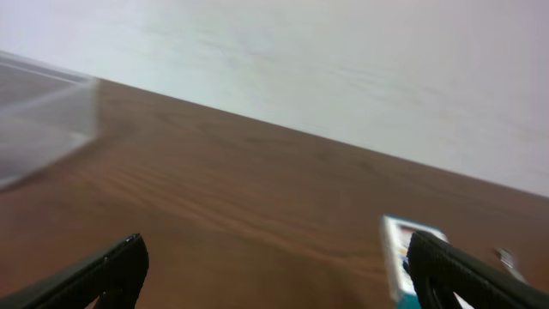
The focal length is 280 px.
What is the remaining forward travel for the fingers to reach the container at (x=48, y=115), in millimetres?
Approx. 253 mm
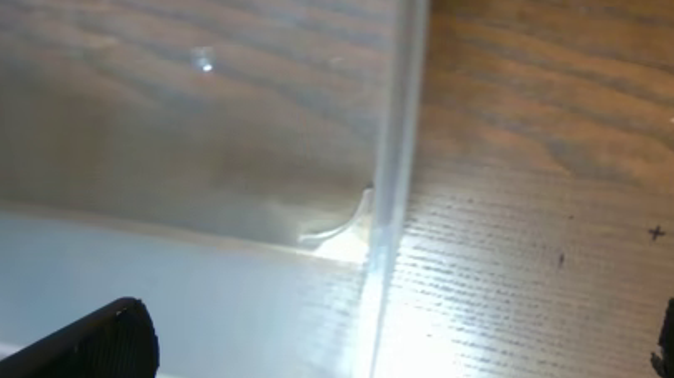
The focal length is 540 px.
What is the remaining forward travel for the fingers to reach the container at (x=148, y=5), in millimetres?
Approx. 160 mm
